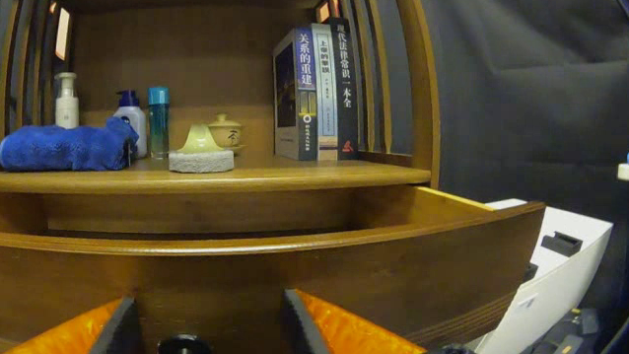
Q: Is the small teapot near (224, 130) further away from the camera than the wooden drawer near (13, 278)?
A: yes
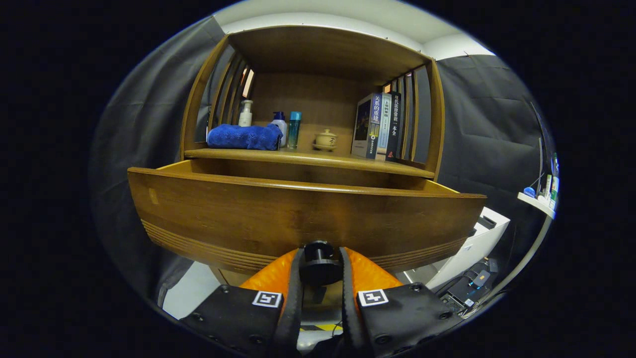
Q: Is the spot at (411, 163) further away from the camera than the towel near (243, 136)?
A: yes
